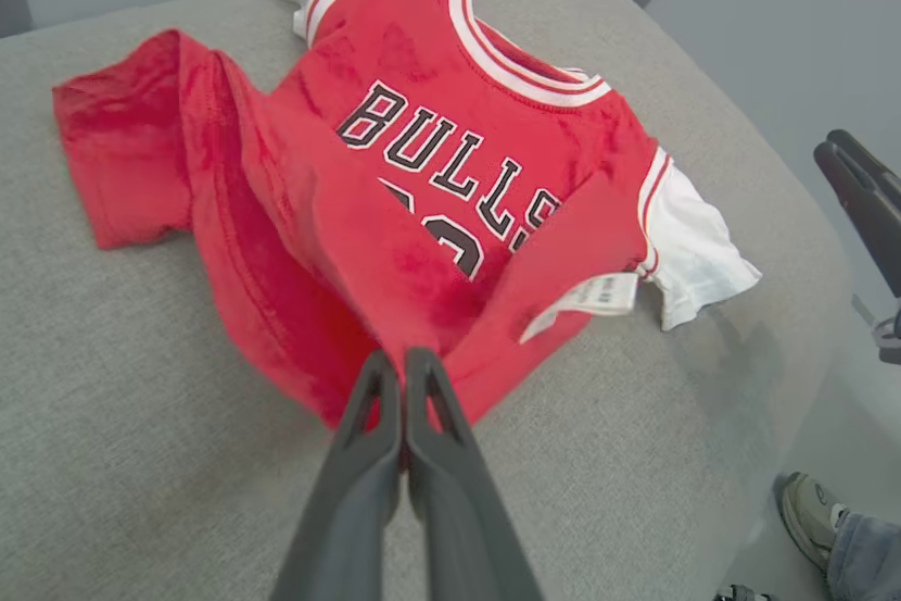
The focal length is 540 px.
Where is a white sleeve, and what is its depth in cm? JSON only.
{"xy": [699, 271], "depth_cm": 37.0}
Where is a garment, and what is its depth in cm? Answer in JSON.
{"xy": [360, 187], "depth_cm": 24.9}
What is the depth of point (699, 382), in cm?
36.1
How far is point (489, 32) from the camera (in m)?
0.395
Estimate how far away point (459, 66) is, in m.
0.384
